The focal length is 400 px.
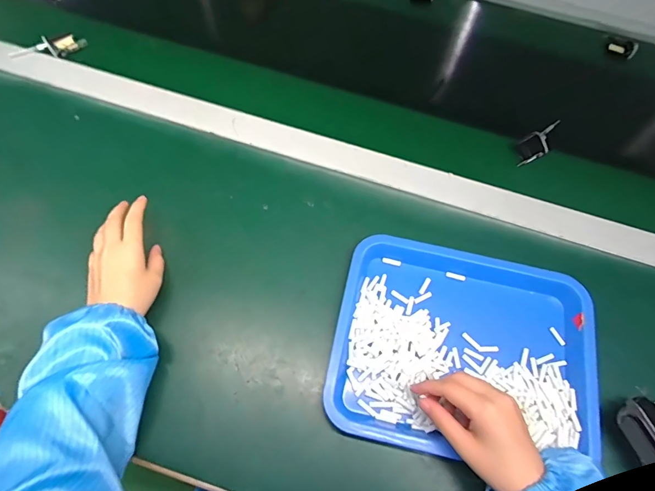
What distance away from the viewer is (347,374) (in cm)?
44.7

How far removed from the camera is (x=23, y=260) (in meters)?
0.509

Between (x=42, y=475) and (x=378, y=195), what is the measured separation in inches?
17.26

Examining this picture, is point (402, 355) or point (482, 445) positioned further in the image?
point (402, 355)

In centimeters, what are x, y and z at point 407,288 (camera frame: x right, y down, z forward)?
(9.9, 5.3, 49.5)

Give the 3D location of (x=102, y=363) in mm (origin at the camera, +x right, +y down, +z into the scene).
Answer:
(-207, 109, 378)

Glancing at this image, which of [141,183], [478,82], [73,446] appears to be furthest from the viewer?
[478,82]

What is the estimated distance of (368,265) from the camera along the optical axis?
1.657 feet

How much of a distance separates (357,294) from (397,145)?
0.308 meters

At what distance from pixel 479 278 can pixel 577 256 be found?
0.145 meters

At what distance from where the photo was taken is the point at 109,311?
1.283 ft

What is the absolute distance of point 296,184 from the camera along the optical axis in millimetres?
556

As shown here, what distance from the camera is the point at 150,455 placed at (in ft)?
1.363

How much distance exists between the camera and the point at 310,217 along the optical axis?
1.788ft

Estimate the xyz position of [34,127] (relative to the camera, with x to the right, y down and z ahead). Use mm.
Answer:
(-389, -157, 549)

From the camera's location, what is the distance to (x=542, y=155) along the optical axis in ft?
1.948

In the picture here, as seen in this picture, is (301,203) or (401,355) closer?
(401,355)

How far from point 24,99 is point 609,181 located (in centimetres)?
83.7

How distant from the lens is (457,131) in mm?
615

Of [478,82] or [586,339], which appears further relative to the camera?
[478,82]

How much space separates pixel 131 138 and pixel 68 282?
0.666ft

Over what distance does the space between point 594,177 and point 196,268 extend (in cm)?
57.3

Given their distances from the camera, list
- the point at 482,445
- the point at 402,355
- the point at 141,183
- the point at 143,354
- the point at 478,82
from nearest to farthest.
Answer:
the point at 482,445, the point at 143,354, the point at 402,355, the point at 141,183, the point at 478,82
